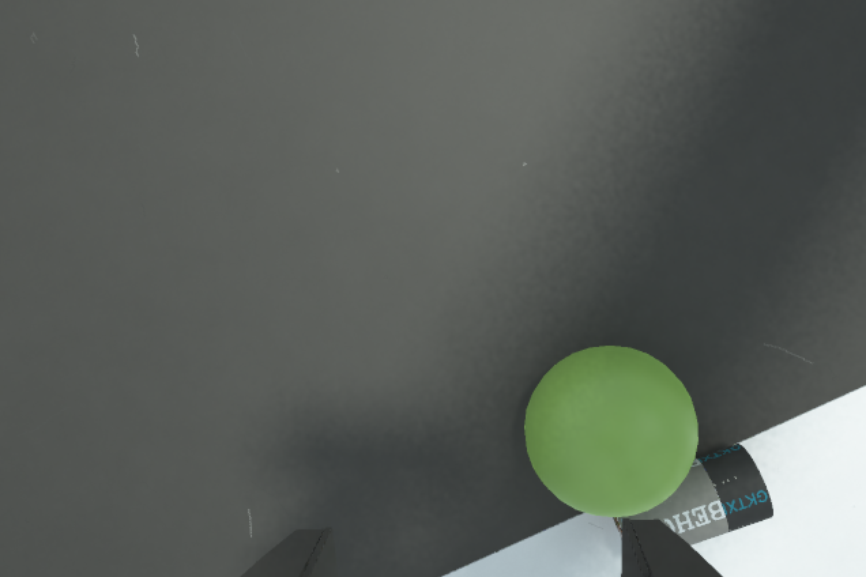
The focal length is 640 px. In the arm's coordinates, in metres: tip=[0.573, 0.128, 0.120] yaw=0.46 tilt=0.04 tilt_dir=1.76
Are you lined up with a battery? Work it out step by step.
Battery: pixel (714, 497)
Going straight down, the gripper lands at: (484, 375)
Gap right in the image ~ 0.092 m
Gap up in the image ~ -0.046 m
Image right, in the arm's axes = (cos(yaw), sin(yaw)) = (cos(0.46), sin(0.46)) = (0.896, 0.444)
Image up, in the arm's axes = (-sin(yaw), cos(yaw)) = (-0.444, 0.896)
Move = gap right * image right + gap up * image up = 0.092 * (0.896, 0.444) + (-0.046) * (-0.444, 0.896) = (0.103, 0.000) m
Goal = tip + move = (0.573, 0.128) + (0.103, 0.000) = (0.676, 0.128) m
Distance to move = sqrt(0.103**2 + 0.000**2) = 0.103 m
Lined up (within 0.02 m)? 0.103 >= 0.02, so no
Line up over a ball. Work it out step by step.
Ball: pixel (612, 432)
Going straight down, the gripper lands at: (484, 375)
Gap right in the image ~ 0.044 m
Gap up in the image ~ -0.004 m
Image right, in the arm's axes = (cos(yaw), sin(yaw)) = (cos(0.46), sin(0.46)) = (0.896, 0.444)
Image up, in the arm's axes = (-sin(yaw), cos(yaw)) = (-0.444, 0.896)
Move = gap right * image right + gap up * image up = 0.044 * (0.896, 0.444) + (-0.004) * (-0.444, 0.896) = (0.041, 0.016) m
Goal = tip + move = (0.573, 0.128) + (0.041, 0.016) = (0.614, 0.144) m
Distance to move = sqrt(0.041**2 + 0.016**2) = 0.044 m
Lined up before the move (within 0.02 m)? 0.044 >= 0.02, so no
